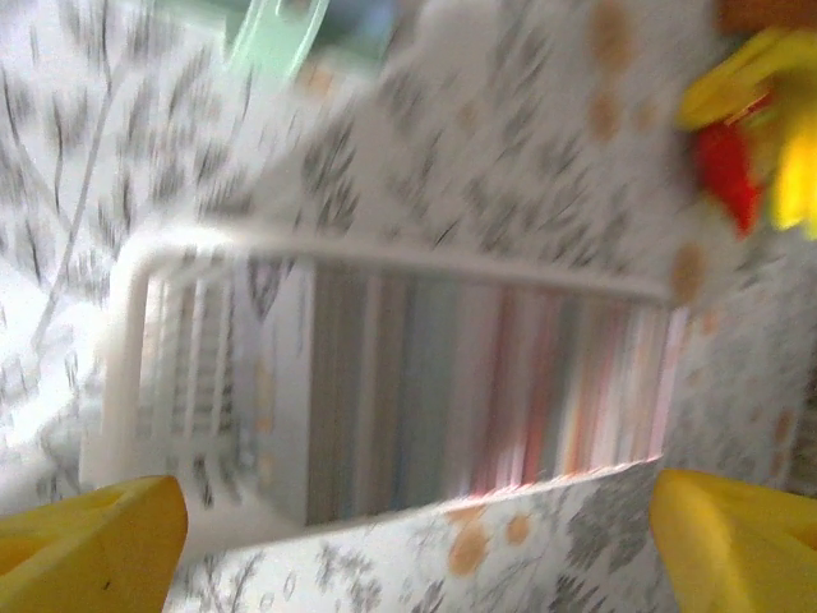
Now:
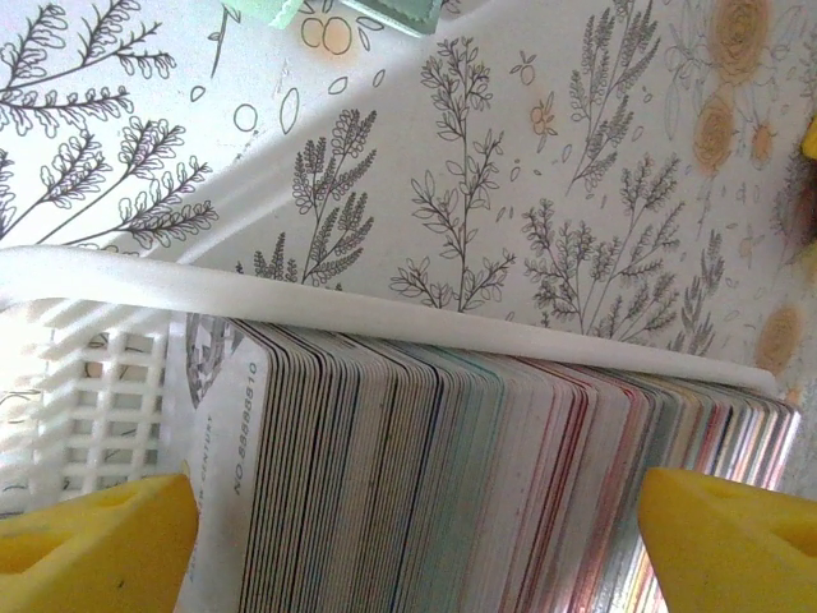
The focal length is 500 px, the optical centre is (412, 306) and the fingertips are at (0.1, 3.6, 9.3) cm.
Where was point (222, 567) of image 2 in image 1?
[294, 406]
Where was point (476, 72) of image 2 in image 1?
[416, 92]
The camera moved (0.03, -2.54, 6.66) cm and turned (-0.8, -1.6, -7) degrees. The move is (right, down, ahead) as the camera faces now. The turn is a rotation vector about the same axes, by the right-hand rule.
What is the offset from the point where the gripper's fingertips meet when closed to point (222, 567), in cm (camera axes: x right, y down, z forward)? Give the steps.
Match in image 1: (294, 406)
Lens distortion: small
Corrected for the turn = (294, 406) rotated by (0.8, 1.6, 7) degrees = (298, 384)
Disparity in y = 384 - 567 = -183 px
Pixels from centre = 384 - 306 = 78 px
Depth = (focal length * move down - pixels from centre * move ahead) / disparity = (500 * (-2.54) - 78 * 6.66) / (-183) = (-1270 - 519.48) / (-183) = -1789.48 / (-183) = 9.8 cm
Right of the camera = (x - centre x) * depth / focal length = (222 - 412) * 9.8 / 500 = -3.7 cm
Down from the camera = (y - centre y) * depth / focal length = (567 - 306) * 9.8 / 500 = 5.1 cm
From the fingertips = (right, down, depth) - fingertips = (-3.7, 5.1, 9.8) - (0.1, 3.6, 9.3) = (-3.8, 1.5, 0.5) cm
If I closed now, would that point be between the fingertips? maybe
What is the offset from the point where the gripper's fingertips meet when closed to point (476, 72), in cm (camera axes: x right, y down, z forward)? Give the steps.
Match in image 1: (416, 92)
Lens distortion: small
Corrected for the turn = (416, 92) rotated by (0.8, 1.6, 7) degrees = (457, 86)
Disparity in x = 457 - 476 = -19 px
Pixels from centre = 457 - 412 = 45 px
Depth = (focal length * move right - pixels from centre * move ahead) / disparity = (500 * 0.03 - 45 * 6.66) / (-19) = (15 - 299.7) / (-19) = -284.7 / (-19) = 15.0 cm
Right of the camera = (x - centre x) * depth / focal length = (476 - 412) * 15.0 / 500 = 1.9 cm
Down from the camera = (y - centre y) * depth / focal length = (72 - 306) * 15.0 / 500 = -7.0 cm
From the fingertips = (right, down, depth) - fingertips = (1.9, -7.0, 15.0) - (0.1, 3.6, 9.3) = (1.8, -10.6, 5.7) cm
If I closed now, would that point be between the fingertips? no
